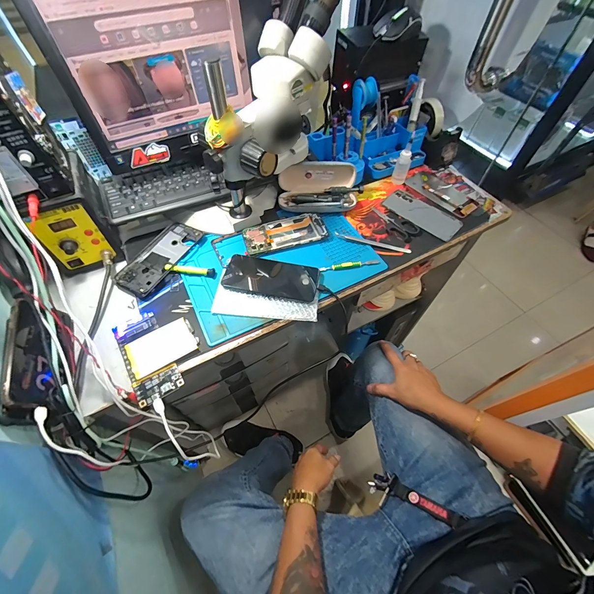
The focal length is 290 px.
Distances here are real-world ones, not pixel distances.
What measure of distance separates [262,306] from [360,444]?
754mm

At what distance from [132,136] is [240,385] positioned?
64.9cm

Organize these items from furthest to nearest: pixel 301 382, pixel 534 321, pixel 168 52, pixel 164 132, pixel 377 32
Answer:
pixel 534 321 > pixel 301 382 > pixel 377 32 > pixel 164 132 > pixel 168 52

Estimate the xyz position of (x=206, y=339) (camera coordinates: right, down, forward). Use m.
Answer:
(-0.140, 0.066, 0.448)

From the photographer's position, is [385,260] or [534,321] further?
[534,321]

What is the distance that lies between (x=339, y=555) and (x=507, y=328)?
1.21m

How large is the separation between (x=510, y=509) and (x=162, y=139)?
0.84m

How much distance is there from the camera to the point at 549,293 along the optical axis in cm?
131.1

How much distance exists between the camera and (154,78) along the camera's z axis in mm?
458

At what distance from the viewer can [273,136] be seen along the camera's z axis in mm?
525

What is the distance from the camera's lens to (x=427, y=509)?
446mm

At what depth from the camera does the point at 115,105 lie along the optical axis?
459mm

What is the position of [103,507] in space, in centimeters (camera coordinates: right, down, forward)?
(-27.8, 30.3, 41.8)

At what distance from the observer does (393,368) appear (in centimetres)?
58.0

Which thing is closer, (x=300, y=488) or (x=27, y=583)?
(x=27, y=583)

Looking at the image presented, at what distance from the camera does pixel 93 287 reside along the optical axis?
0.51 m

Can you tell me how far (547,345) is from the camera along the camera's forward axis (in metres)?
1.25

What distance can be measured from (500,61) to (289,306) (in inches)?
25.73

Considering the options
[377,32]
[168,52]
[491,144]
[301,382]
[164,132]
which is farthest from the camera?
[491,144]

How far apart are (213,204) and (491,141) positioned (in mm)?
1738

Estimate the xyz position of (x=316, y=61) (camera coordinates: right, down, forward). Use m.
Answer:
(0.030, -0.354, 0.436)

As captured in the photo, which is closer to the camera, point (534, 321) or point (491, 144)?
point (534, 321)

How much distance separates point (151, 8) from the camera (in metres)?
0.40
